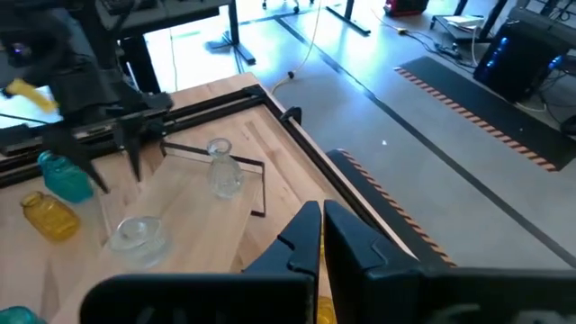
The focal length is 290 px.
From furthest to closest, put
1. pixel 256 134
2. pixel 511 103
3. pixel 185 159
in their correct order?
pixel 511 103 → pixel 256 134 → pixel 185 159

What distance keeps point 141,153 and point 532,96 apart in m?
3.090

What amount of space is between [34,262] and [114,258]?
274 mm

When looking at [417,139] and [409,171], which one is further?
[417,139]

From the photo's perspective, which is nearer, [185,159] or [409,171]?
[185,159]

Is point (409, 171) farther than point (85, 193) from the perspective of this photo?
Yes

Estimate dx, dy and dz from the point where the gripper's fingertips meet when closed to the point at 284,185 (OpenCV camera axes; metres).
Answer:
(-0.034, 0.040, 0.612)

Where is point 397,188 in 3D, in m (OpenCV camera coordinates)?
(0.640, 0.164, 1.815)

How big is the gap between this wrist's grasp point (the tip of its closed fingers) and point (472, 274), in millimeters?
74

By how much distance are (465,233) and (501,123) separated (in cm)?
118.0

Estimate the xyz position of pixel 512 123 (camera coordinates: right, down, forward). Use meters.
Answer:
(1.733, -0.305, 2.301)

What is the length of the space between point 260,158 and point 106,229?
380 mm

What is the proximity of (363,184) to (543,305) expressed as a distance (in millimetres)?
1823

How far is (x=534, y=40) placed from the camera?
224.3 cm

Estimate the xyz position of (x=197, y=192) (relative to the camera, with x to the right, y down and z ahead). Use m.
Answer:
(-0.172, 0.053, 0.521)

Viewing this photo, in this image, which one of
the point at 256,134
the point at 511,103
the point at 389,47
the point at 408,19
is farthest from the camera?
the point at 408,19

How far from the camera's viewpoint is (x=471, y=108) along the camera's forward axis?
2392 millimetres

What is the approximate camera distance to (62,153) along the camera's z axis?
1.038 ft

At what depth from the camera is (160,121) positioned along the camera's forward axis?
80.9 cm

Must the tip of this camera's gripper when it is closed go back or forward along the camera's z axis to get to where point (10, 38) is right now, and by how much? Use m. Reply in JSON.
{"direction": "forward", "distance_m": 0.157}

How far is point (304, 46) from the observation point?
2933 millimetres

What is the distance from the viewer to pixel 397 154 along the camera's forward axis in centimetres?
200.9

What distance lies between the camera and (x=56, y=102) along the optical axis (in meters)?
0.308

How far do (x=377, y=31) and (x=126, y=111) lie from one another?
336.5cm

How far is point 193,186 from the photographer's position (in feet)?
1.730

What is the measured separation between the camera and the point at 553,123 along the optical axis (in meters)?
2.334

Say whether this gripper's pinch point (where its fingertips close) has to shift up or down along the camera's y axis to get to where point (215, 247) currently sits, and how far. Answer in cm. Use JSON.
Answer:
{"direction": "down", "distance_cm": 11.5}
